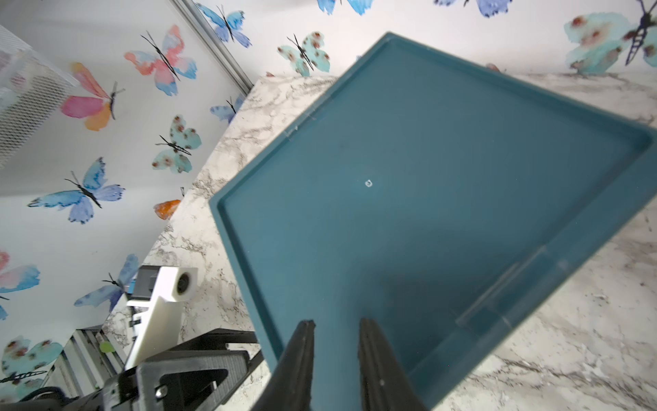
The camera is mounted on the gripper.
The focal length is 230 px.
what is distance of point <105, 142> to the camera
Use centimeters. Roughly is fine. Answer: 52 cm
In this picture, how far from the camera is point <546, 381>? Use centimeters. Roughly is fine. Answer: 23 cm
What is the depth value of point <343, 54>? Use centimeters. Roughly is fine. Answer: 51 cm
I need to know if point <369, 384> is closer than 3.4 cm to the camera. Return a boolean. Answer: False
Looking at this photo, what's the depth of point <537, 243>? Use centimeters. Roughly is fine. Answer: 10 cm
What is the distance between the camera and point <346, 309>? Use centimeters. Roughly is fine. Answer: 12 cm
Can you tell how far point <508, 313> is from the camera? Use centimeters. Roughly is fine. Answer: 9 cm
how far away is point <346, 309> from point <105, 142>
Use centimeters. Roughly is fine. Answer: 68 cm
